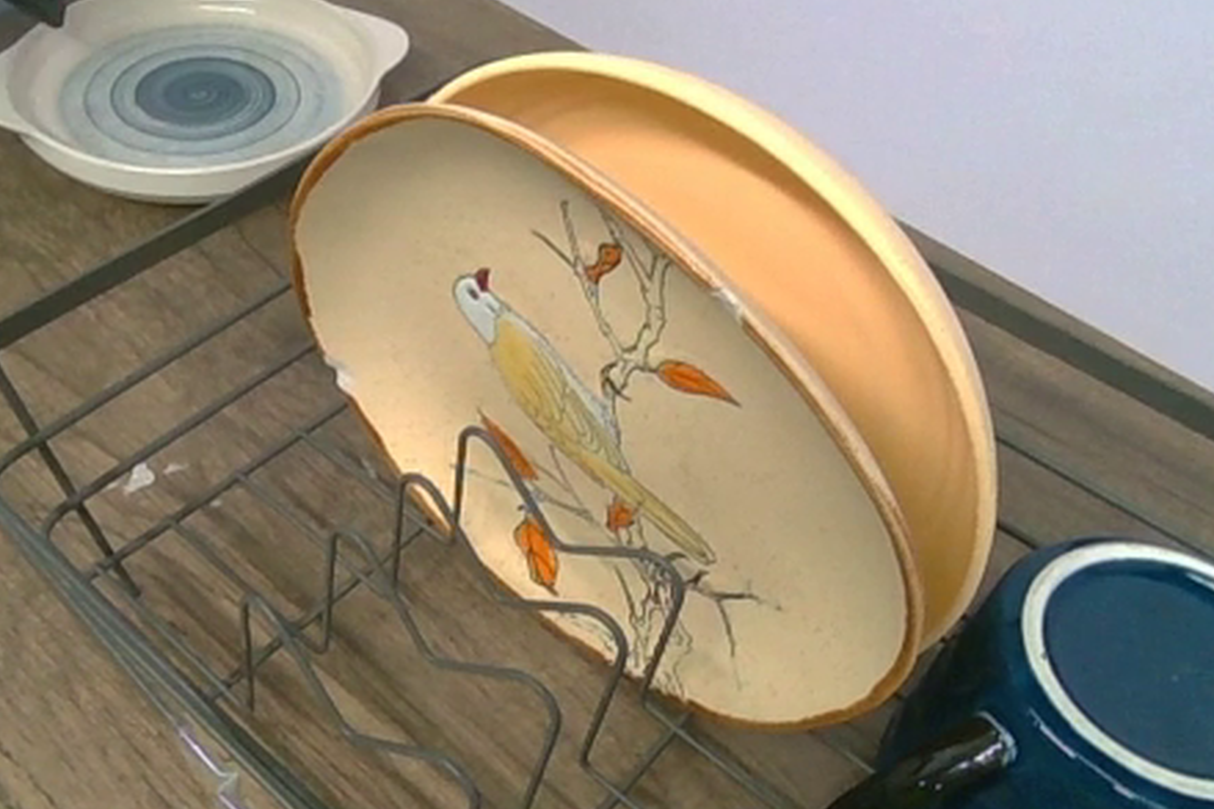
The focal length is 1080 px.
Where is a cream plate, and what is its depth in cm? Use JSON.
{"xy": [484, 280], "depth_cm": 28.1}
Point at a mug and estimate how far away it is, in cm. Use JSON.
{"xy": [1113, 744], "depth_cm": 24.1}
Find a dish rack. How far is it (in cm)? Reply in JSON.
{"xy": [484, 799], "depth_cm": 33.5}
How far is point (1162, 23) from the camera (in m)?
0.408
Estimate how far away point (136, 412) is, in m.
0.428
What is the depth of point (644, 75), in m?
0.233
